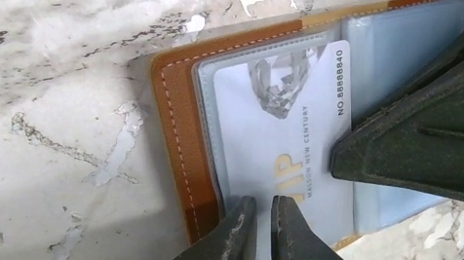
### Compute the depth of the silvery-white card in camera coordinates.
144 millimeters

